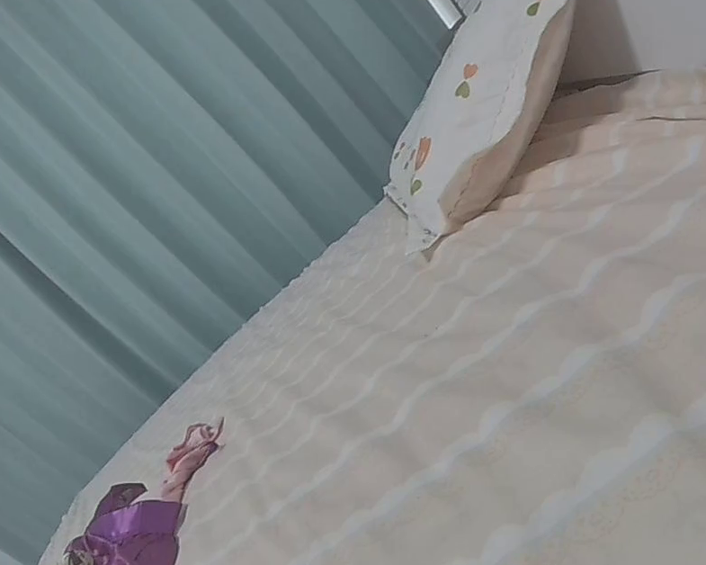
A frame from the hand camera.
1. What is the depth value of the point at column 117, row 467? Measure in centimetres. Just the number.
122.7
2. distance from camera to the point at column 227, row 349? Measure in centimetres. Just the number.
121.1
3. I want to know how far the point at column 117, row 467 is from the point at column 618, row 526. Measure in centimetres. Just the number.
140.2
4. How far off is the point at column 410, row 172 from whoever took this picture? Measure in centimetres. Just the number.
68.3
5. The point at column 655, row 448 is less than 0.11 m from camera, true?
no
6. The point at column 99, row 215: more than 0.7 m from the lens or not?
yes
